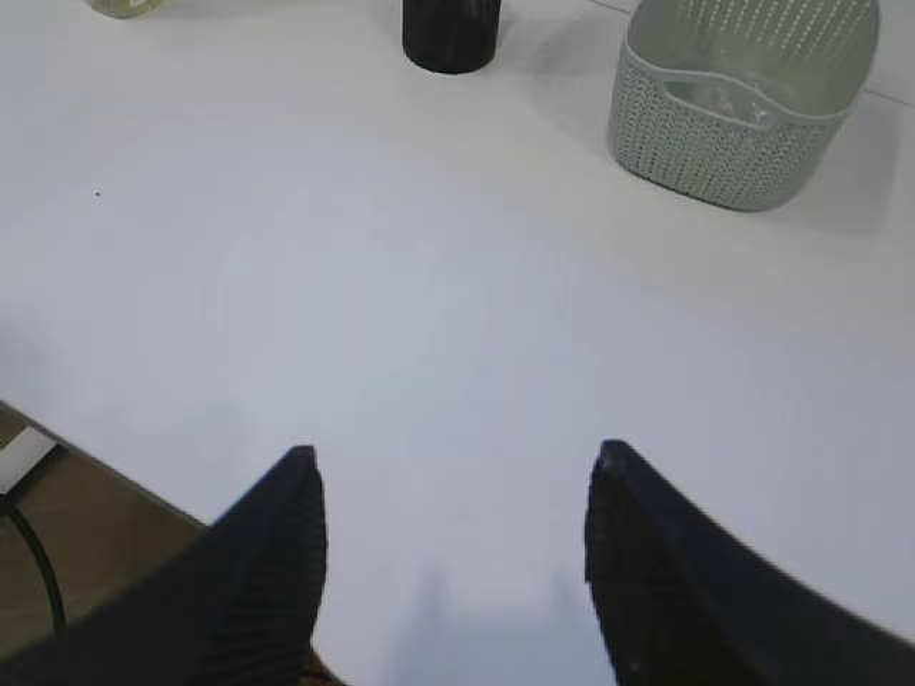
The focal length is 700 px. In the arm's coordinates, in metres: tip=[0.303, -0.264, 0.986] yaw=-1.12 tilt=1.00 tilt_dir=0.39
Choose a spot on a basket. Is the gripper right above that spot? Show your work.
Basket: at (735, 92)
Going straight down, the gripper lands at: (400, 647)
Error right in the image ≈ 0.193 m
Error up in the image ≈ 0.295 m
Image right, in the arm's axes = (cos(yaw), sin(yaw)) = (cos(-1.12), sin(-1.12)) = (0.436, -0.900)
Image up, in the arm's axes = (-sin(yaw), cos(yaw)) = (0.900, 0.436)
Move = error right * image right + error up * image up = 0.193 * (0.436, -0.900) + 0.295 * (0.900, 0.436) = (0.350, -0.045) m
Goal = tip + move = (0.303, -0.264) + (0.350, -0.045) = (0.653, -0.309) m
Distance to move = sqrt(0.350^2 + (-0.045)^2) = 0.353 m
Lined up (within 0.02 m)? 0.353 >= 0.02, so no
